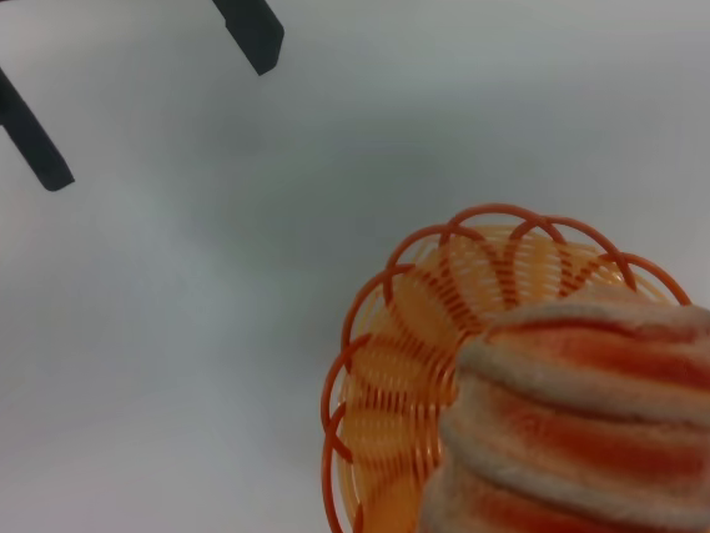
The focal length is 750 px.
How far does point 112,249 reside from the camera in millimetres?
329

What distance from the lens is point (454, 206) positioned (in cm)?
31.9

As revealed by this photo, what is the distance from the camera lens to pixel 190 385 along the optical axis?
0.304 m

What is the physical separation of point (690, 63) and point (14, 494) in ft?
1.087

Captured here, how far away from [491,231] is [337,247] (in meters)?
0.064

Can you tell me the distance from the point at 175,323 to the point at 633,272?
18.5cm

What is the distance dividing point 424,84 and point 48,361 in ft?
0.658

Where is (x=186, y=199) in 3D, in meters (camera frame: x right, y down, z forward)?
(-0.074, -0.030, 0.334)

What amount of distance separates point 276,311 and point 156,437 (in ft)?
0.223

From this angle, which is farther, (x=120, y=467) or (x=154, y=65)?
(x=154, y=65)

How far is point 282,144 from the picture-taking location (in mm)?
339

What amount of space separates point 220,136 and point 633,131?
0.180 metres

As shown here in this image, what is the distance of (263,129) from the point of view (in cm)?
34.2

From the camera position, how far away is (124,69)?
1.186 feet

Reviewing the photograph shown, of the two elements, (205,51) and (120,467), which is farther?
(205,51)

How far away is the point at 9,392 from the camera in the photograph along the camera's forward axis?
1.020 feet

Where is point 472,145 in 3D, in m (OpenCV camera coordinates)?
(0.051, -0.053, 0.328)

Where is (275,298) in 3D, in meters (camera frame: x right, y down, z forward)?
(-0.033, 0.013, 0.313)

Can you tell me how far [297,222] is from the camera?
0.325 m

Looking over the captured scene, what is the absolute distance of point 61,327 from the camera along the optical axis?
319 mm
